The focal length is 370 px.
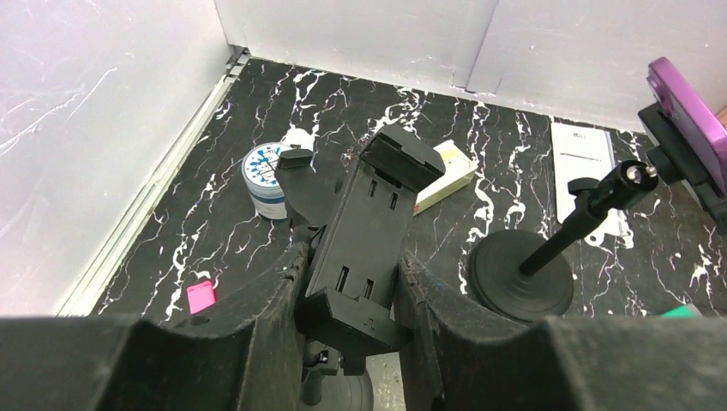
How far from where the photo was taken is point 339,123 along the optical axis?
53.1 centimetres

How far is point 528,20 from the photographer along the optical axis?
46.4 cm

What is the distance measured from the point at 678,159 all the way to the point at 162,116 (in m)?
0.55

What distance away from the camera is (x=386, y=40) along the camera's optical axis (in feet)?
1.76

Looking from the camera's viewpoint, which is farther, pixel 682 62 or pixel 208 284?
pixel 682 62

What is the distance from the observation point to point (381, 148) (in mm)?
130

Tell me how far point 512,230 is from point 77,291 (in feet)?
1.63

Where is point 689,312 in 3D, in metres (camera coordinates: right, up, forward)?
(0.341, -0.106, 0.375)

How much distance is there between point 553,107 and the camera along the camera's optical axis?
55.0 centimetres

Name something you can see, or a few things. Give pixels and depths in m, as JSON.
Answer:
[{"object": "round tin", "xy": [264, 175], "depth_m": 0.396}]

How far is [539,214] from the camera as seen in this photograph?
459 millimetres

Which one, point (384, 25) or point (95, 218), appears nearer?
point (95, 218)

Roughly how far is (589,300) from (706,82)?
0.34 m

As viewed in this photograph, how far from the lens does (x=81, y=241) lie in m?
0.43

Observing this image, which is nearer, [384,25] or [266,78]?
[384,25]

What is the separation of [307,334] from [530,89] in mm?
549

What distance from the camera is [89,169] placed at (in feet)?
1.36

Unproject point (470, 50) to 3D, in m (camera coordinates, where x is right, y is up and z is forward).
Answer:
(0.159, 0.223, 0.516)
